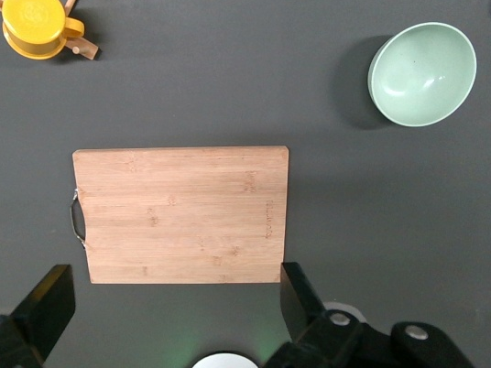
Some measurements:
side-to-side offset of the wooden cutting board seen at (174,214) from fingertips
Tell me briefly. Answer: 33 mm to the left, roughly.
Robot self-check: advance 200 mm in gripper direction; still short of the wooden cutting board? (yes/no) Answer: yes
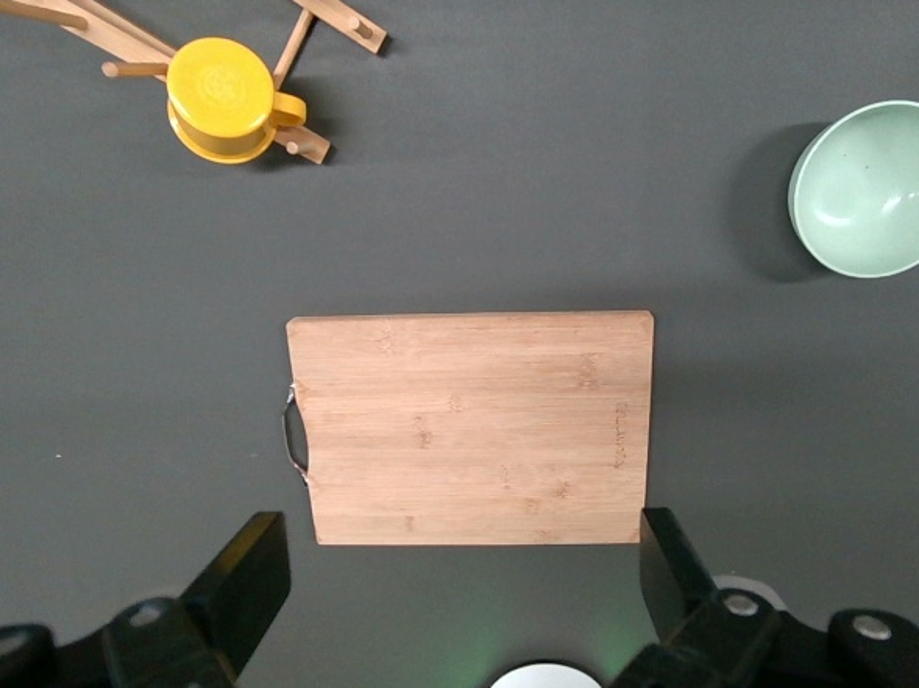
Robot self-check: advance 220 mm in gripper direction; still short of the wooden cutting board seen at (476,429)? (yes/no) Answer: yes
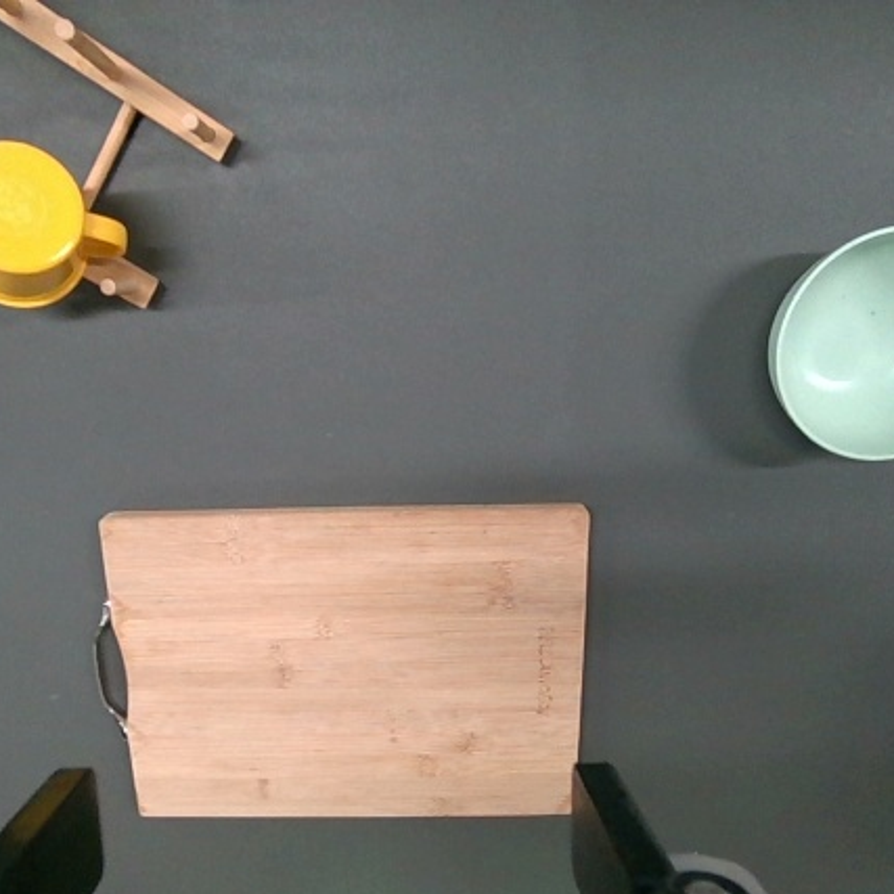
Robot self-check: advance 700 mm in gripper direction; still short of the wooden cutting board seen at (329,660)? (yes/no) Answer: no
